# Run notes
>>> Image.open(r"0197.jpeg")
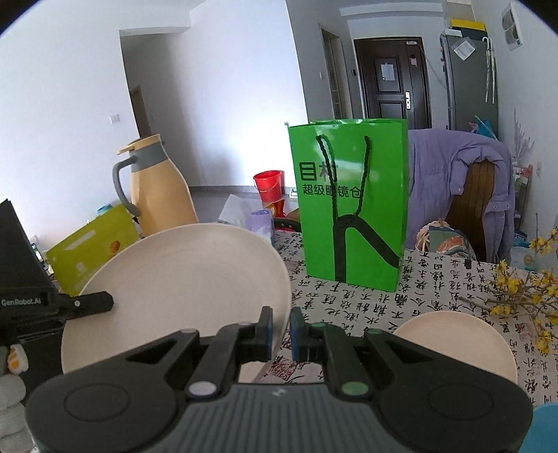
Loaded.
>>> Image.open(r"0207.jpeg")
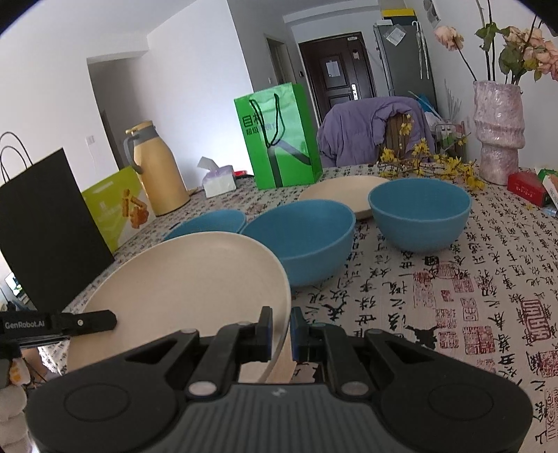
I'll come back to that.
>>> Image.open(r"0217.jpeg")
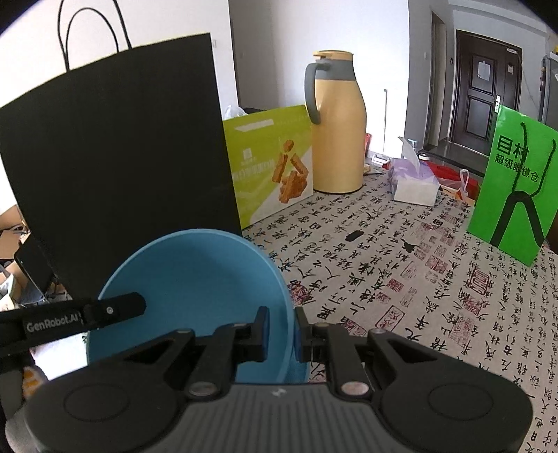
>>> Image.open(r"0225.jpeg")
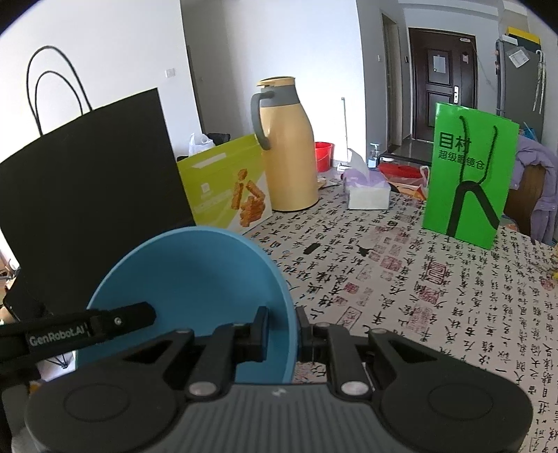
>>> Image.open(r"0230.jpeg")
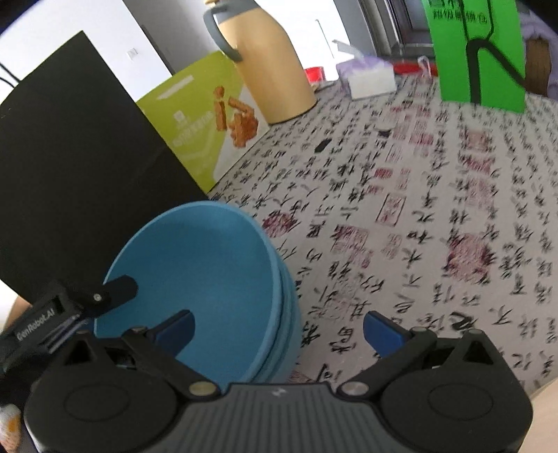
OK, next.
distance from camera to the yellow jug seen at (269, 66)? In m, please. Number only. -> 0.407
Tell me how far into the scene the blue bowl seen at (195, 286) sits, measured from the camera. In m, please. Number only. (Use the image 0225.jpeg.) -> 0.176
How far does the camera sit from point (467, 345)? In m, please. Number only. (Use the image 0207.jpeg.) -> 0.194
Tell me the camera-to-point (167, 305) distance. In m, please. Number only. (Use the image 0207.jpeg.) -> 0.214
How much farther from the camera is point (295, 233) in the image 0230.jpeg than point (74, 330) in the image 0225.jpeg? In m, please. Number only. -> 0.201
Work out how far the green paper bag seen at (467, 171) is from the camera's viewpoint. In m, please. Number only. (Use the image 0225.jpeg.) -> 0.394
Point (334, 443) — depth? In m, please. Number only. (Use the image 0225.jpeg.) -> 0.039
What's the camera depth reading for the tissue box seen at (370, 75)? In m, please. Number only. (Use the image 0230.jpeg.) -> 0.404
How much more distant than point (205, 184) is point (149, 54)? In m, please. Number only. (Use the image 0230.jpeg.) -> 1.368
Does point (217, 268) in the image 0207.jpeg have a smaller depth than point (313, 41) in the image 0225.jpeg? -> yep
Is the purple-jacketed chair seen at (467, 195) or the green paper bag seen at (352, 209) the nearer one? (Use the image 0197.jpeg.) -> green paper bag
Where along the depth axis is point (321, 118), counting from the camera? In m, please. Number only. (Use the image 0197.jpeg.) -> 2.766
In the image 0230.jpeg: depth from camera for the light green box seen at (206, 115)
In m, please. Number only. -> 0.385
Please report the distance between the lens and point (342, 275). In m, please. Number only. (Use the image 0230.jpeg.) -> 0.241
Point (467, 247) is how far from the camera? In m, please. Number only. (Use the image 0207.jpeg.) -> 0.310
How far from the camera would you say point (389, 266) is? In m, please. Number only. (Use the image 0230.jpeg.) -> 0.226
